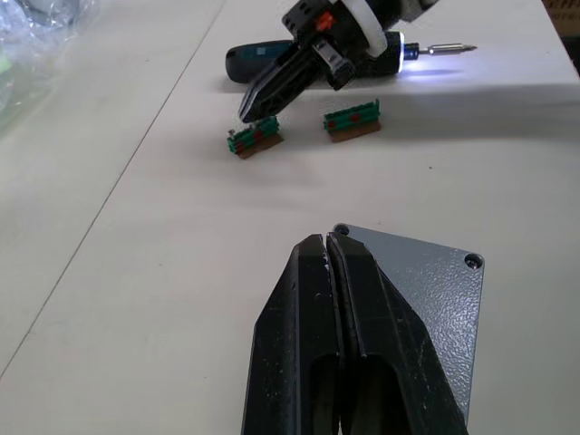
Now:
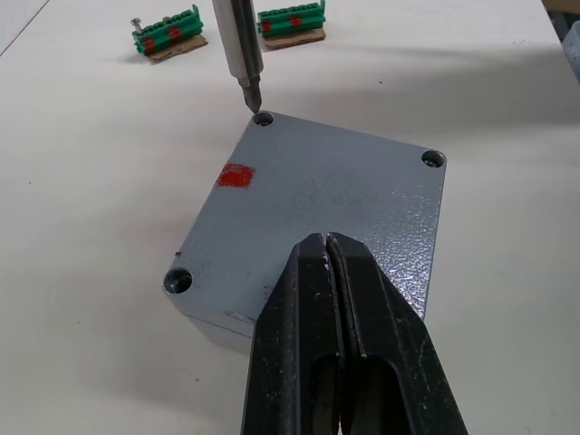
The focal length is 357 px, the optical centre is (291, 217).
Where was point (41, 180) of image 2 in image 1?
[167, 261]
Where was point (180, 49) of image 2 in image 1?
[262, 147]
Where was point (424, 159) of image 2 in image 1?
[466, 259]
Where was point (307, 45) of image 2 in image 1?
[365, 136]
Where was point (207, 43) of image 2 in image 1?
[283, 139]
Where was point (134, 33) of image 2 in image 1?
[228, 139]
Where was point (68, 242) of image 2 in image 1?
[191, 312]
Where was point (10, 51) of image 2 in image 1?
[136, 154]
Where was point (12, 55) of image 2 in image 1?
[137, 158]
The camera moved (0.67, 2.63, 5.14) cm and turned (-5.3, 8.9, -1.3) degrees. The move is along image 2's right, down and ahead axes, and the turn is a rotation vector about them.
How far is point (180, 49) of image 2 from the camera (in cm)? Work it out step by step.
Same point in image 1: (262, 147)
Lens distortion: small
Without the rotation = (262, 147) rotated by (5.3, -8.9, 1.3) degrees = (206, 108)
Shift in y = 108 − 49 = 59 px
Pixels from centre = 108 − 217 = -109 px
Depth = (focal length × move down − pixels from centre × move ahead) ÷ shift = (357 × 2.63 − (-109) × 5.14) ÷ 59 = (938.91 − (-560.26)) ÷ 59 = 1499.17 ÷ 59 = 25.4 cm
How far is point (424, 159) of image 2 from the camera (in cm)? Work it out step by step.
Same point in image 1: (466, 259)
Lens distortion: small
Without the rotation = (466, 259) rotated by (5.3, -8.9, 1.3) degrees = (400, 227)
Shift in y = 227 − 159 = 68 px
Pixels from centre = 227 − 217 = 10 px
Depth = (focal length × move down − pixels from centre × move ahead) ÷ shift = (357 × 2.63 − 10 × 5.14) ÷ 68 = (938.91 − 51.4) ÷ 68 = 887.51 ÷ 68 = 13.1 cm
